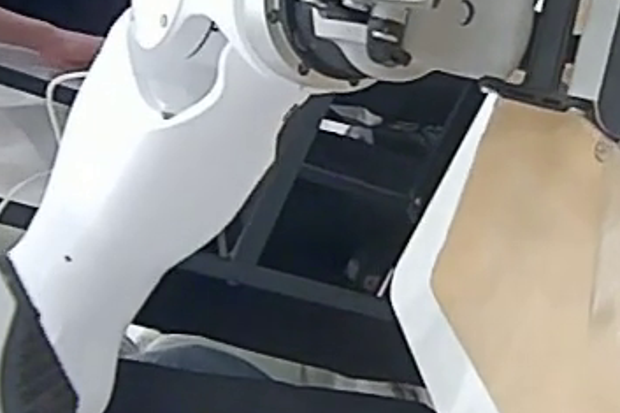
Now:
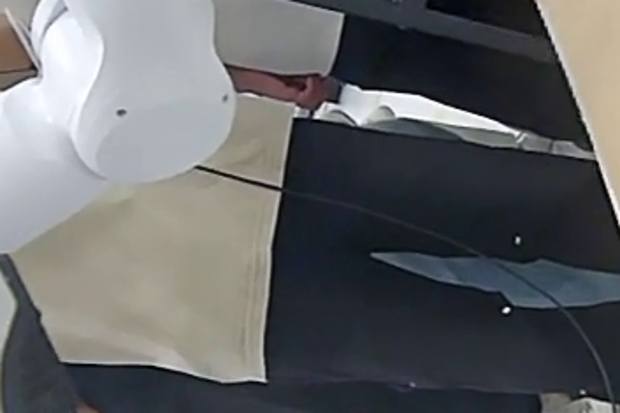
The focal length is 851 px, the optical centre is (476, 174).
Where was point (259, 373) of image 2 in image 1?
out of view
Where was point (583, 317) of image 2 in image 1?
out of view
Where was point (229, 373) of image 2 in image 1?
out of view
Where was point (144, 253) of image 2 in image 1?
out of view
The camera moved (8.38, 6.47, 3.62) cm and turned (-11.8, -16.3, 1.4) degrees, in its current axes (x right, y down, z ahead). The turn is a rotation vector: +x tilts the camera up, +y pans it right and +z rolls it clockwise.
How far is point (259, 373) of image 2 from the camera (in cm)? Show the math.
In image 1: out of view, so can't triangulate
Depth by eye ≈ 95.6 cm
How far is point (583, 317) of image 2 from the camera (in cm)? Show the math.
In image 1: out of view, so can't triangulate
Depth by eye ≈ 108.6 cm
